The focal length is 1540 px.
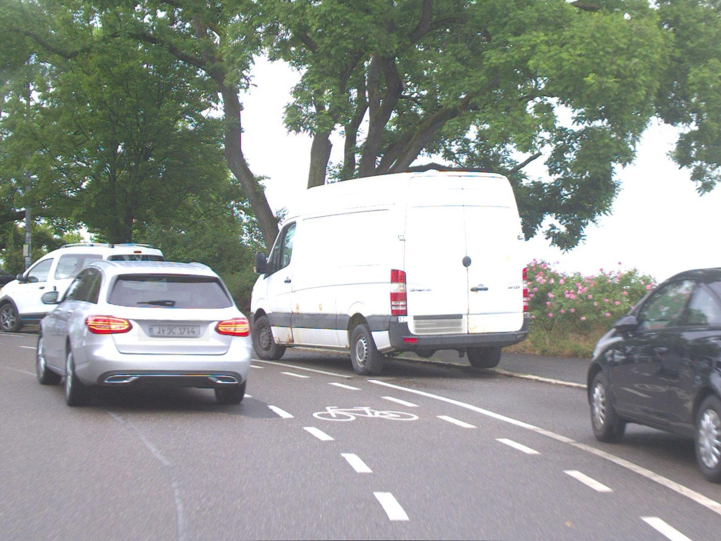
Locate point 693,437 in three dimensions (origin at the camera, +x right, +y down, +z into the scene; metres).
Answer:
(2.45, 1.22, 11.35)

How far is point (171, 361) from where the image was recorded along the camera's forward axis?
46.9ft

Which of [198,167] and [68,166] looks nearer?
[198,167]

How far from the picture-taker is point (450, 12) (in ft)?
92.5

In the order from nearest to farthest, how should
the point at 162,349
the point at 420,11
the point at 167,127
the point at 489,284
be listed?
the point at 162,349, the point at 489,284, the point at 420,11, the point at 167,127

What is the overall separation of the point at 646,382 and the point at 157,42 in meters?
26.0

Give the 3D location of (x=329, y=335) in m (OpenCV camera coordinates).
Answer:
(-0.43, 0.90, 21.67)

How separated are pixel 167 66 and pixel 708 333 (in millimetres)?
26563

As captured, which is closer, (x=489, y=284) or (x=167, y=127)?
(x=489, y=284)

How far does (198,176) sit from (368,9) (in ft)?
44.1

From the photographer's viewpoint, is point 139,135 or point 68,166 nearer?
point 139,135

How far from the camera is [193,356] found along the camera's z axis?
14.4m

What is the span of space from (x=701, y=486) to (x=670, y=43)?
1471 centimetres

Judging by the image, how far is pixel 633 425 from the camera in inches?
497

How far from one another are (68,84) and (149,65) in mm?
2072

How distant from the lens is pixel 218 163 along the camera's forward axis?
1554 inches

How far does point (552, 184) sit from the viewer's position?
107 ft

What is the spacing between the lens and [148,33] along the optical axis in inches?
1293

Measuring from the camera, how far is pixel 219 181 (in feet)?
129

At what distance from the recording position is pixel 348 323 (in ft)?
69.0

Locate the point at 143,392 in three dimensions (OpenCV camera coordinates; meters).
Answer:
(-2.05, 1.14, 14.53)

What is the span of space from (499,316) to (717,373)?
946cm

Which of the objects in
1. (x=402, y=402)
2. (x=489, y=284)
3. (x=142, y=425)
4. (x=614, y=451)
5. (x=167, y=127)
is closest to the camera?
(x=614, y=451)
